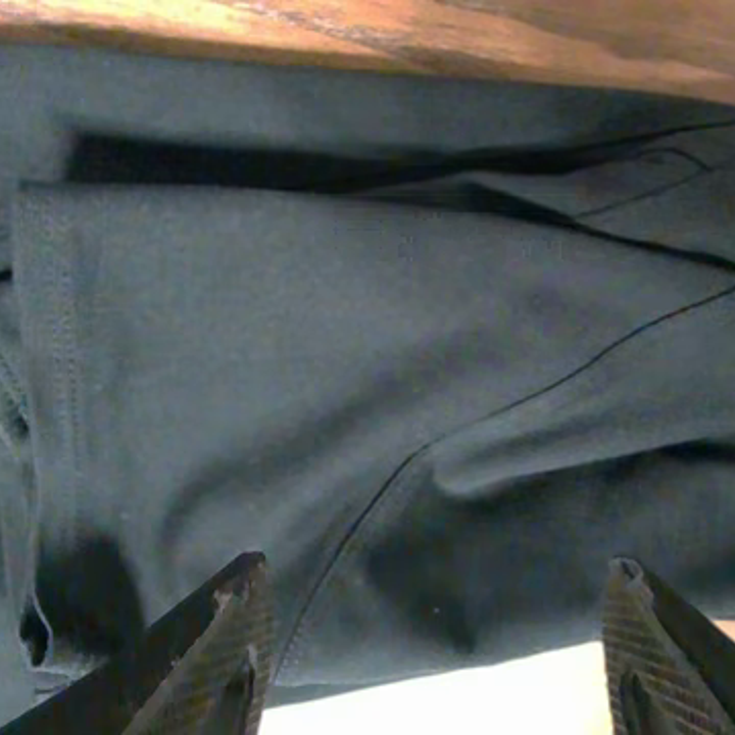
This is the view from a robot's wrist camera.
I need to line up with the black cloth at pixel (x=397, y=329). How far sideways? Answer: 11 mm left
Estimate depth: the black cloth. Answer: 167 mm
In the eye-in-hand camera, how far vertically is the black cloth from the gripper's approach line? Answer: 10 mm up
